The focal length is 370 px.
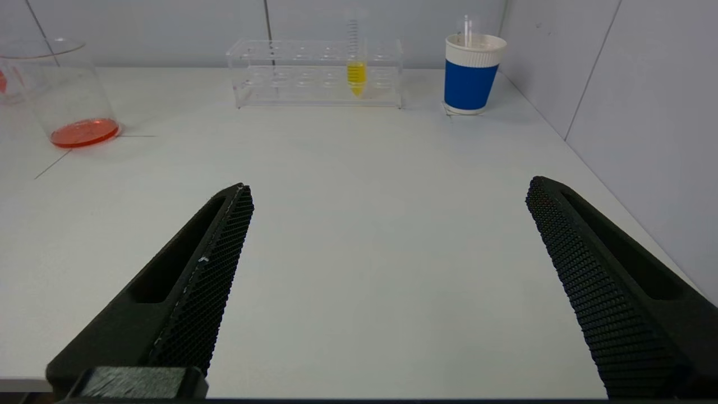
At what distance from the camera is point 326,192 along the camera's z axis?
362 millimetres

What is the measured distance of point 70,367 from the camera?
6.3 cm

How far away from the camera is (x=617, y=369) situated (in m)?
0.079

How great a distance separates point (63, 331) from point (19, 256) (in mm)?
103

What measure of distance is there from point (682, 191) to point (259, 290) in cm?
34.1

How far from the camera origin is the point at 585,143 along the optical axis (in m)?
0.413

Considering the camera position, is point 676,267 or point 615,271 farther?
point 676,267

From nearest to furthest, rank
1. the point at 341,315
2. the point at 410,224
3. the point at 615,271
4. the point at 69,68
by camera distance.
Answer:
1. the point at 615,271
2. the point at 341,315
3. the point at 410,224
4. the point at 69,68

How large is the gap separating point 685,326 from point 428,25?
0.658 m

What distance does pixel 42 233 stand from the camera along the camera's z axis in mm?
313

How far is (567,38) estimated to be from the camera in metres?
0.445

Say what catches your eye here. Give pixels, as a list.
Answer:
- clear tube (465, 25)

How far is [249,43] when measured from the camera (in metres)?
0.607

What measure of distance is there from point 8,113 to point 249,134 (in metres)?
0.354

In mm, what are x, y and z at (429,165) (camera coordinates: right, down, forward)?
(74, -46, 403)

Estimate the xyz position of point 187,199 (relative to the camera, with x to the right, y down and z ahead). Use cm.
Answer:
(-16.8, -0.7, 35.1)

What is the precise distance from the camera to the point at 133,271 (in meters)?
0.280

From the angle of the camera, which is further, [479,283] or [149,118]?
[149,118]
